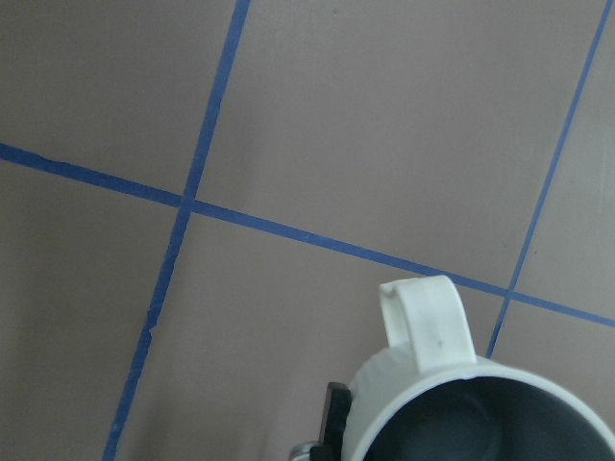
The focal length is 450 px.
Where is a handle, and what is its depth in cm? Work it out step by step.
Position in the image: (424, 314)
Opposite edges: (417, 278), (435, 367)
Size in the image = √((435 - 417)² + (367 - 278)²) = 91 px
True size ≈ 3.5 cm
Distance from the camera = focal length × true size / size in the image = 450 × 3.5 / 91 = 17.3 cm
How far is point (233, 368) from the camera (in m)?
0.386
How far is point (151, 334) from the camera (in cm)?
34.9
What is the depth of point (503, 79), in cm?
46.4
